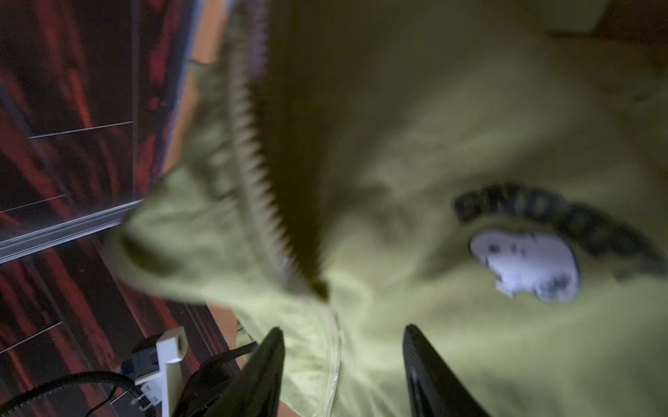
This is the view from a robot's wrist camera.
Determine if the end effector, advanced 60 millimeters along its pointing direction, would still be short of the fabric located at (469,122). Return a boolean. false
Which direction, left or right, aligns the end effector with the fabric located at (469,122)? right
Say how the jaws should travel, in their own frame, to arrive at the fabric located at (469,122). right 50 millimeters, then up 74 millimeters, then forward 30 millimeters
